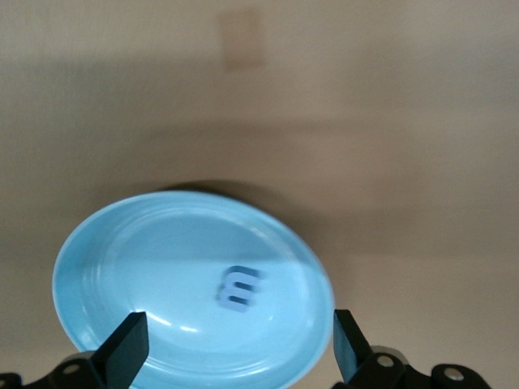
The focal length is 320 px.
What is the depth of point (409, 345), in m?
0.263
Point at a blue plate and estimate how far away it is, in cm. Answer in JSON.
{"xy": [147, 260], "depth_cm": 22.8}
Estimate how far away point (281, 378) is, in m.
0.253
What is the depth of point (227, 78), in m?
0.180
